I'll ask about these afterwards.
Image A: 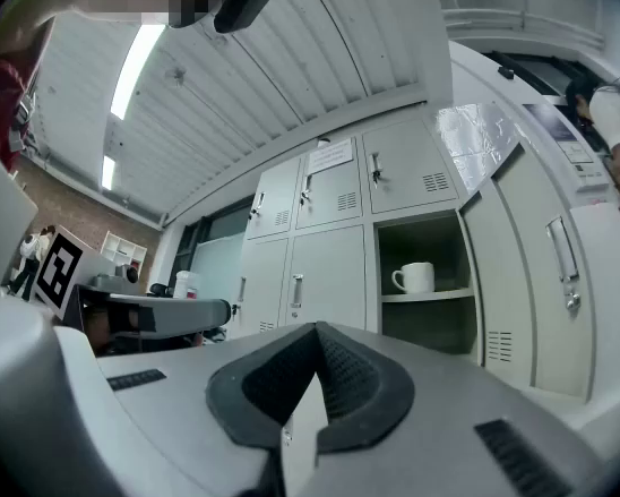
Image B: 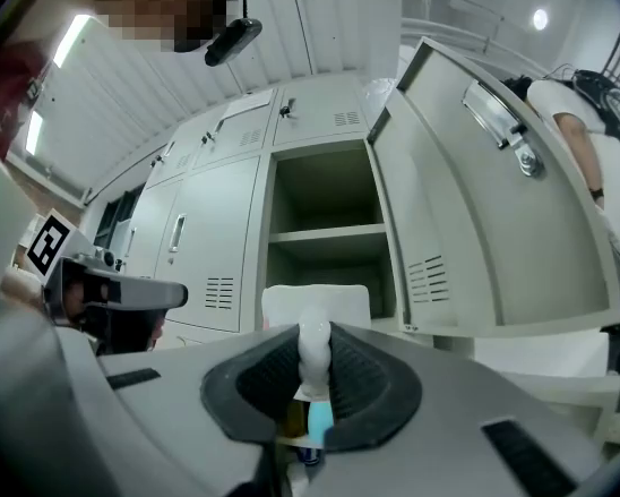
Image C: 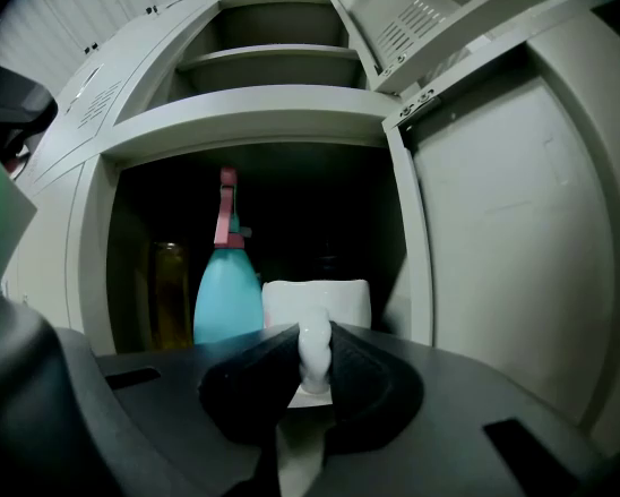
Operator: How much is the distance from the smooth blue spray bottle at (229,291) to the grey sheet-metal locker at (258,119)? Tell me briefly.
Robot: Close to 5.4 inches.
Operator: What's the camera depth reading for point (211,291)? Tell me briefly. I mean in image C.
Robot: The camera is 5.4 inches from point (211,291).
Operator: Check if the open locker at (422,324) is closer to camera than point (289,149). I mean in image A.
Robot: Yes
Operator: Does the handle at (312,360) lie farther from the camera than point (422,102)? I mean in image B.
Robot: No
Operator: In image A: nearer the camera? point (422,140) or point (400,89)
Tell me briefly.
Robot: That would be point (422,140).
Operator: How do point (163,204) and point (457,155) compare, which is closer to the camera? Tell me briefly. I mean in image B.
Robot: Pretty sure it's point (457,155).
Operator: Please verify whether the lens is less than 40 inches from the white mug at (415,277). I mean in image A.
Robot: Yes
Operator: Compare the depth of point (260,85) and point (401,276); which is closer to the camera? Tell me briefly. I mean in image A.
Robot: That's point (401,276).
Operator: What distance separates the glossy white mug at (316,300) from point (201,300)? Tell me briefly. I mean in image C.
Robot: I get 4.1 inches.
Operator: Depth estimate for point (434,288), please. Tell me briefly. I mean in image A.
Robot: Looks like 16.5 inches.
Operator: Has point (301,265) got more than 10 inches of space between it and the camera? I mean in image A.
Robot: Yes
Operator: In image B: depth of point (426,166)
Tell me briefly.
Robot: 7.7 inches.
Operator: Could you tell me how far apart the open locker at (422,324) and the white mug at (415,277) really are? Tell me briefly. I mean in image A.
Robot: Best guess: 15.0 inches.
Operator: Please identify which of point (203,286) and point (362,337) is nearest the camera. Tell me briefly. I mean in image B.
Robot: The closer one is point (362,337).
